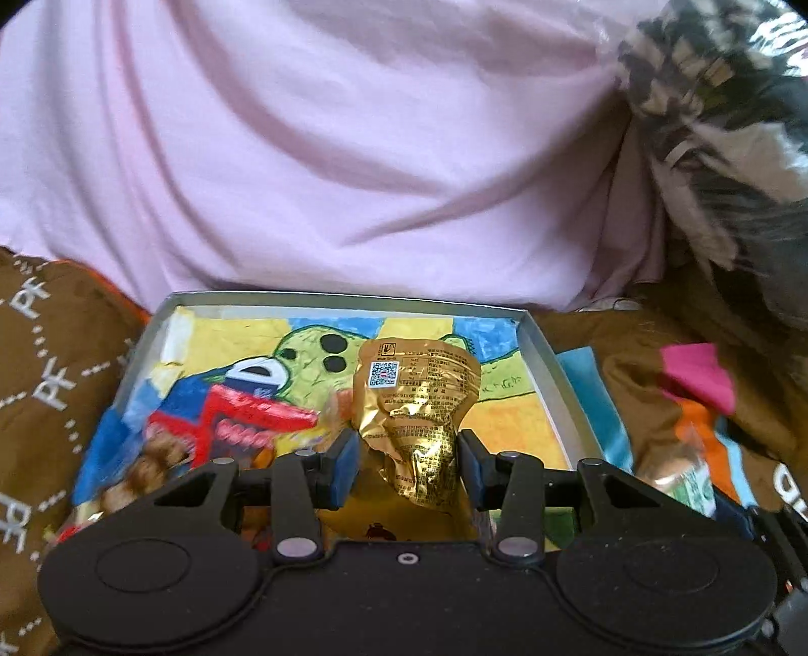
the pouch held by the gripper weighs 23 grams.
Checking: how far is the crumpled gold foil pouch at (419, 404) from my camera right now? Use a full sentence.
Relative to the camera, the crumpled gold foil pouch at (419, 404) sits at a depth of 155 mm.
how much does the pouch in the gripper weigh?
it weighs 23 grams.
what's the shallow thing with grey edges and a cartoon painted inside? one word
box
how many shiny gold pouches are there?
there's one shiny gold pouch.
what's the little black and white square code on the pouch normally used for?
scanning with a phone
